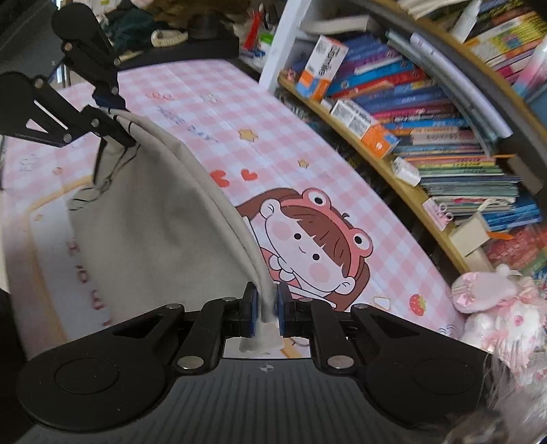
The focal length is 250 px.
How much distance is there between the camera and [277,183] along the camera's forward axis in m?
0.375

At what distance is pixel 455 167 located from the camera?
1.241ft

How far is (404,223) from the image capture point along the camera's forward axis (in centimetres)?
44.4

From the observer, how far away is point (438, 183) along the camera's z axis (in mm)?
414

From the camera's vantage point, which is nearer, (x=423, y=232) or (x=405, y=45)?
(x=405, y=45)

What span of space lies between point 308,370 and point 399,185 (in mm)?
456

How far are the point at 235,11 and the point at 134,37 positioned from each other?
28.6cm

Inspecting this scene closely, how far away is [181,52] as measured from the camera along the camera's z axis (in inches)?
20.24

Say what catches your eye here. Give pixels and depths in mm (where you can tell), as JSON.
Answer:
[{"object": "garment", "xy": [154, 222]}, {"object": "frog hat", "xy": [354, 259], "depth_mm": 341}]

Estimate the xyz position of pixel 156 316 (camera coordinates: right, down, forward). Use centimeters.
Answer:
(-3.5, 2.8, 7.4)

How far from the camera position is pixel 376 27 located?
0.362 m

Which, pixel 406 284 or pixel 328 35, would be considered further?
pixel 328 35

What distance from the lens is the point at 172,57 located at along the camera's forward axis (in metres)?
0.512

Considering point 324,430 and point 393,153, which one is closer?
point 324,430

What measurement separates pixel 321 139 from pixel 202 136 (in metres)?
0.239

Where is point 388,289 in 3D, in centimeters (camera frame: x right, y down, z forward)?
(17.7, 8.7, 33.1)

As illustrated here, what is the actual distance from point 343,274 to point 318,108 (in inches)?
14.11

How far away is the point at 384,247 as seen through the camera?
0.374 metres
